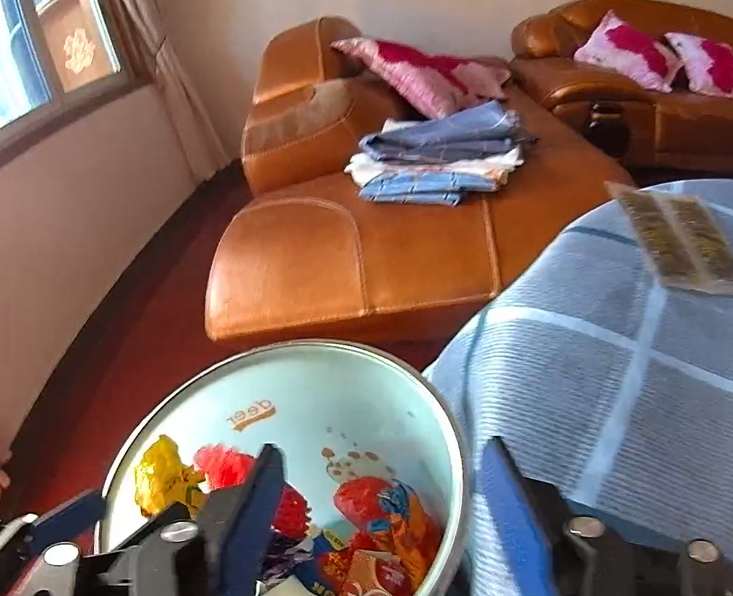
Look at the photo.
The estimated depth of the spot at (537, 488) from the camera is 86 mm.
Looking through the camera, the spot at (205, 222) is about 2217 mm away.
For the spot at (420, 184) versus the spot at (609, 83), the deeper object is the spot at (609, 83).
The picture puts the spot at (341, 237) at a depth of 856 mm.
